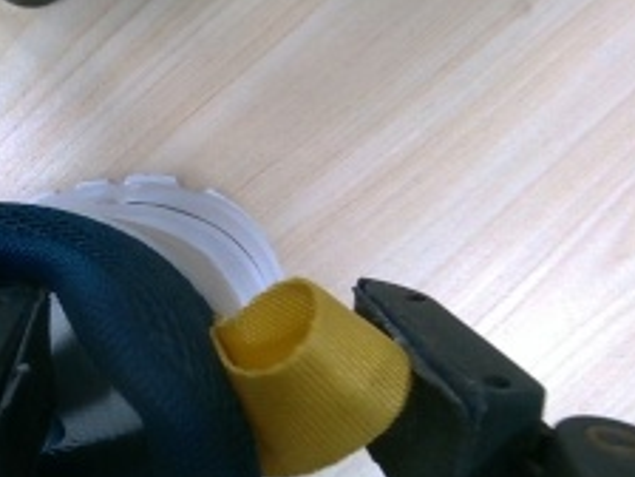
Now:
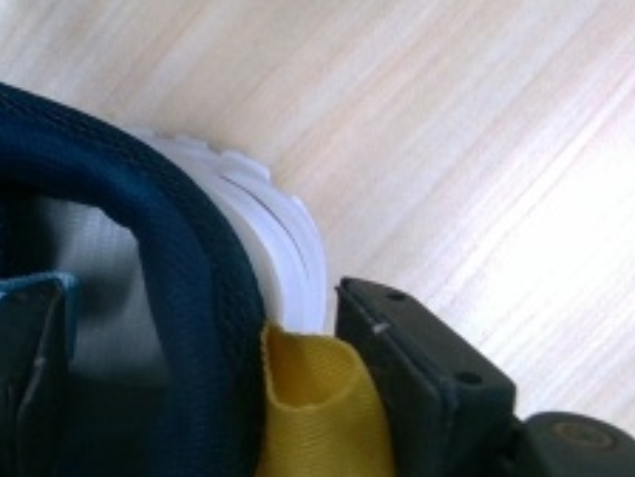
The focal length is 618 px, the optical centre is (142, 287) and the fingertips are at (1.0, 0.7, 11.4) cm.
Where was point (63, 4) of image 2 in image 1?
[80, 72]
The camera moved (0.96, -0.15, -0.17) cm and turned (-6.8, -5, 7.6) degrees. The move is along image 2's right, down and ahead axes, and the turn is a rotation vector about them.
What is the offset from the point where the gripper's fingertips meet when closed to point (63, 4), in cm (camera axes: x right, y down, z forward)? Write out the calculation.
In image 1: (80, 72)
Lens distortion: small
Without the rotation = (80, 72) rotated by (6.8, 5, -7.6) degrees = (98, -5)
Disparity in x = 98 - 63 = 35 px
Pixels from centre = 98 - 142 = -44 px
Depth = (focal length * move right - pixels from centre * move ahead) / disparity = (618 * 0.96 - (-44) * (-0.17)) / 35 = (593.28 - 7.48) / 35 = 585.8 / 35 = 16.7 cm
Right of the camera = (x - centre x) * depth / focal length = (63 - 142) * 16.7 / 618 = -2.1 cm
Down from the camera = (y - centre y) * depth / focal length = (4 - 287) * 16.7 / 618 = -7.6 cm
Offset = (right, down, depth) - fingertips = (-2.1, -7.6, 16.7) - (1.0, 0.7, 11.4) = (-3.1, -8.3, 5.3) cm
Between the fingers? no
